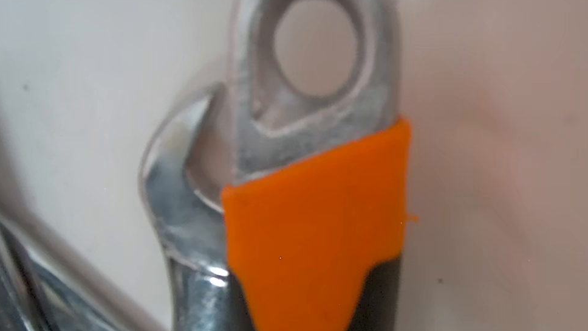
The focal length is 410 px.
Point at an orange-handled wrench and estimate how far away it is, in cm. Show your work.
Position in the image: (314, 197)
Endpoints: (227, 260), (399, 268)
Apparent size = sqrt((399 - 227)^2 + (268 - 260)^2) = 172 px
Actual size ≈ 2.7 cm
Distance from the camera = focal length * actual size / apparent size = 410 * 2.7 / 172 = 6.4 cm
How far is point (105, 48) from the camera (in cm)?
7.5
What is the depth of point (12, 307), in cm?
9.2
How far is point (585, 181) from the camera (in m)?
0.079
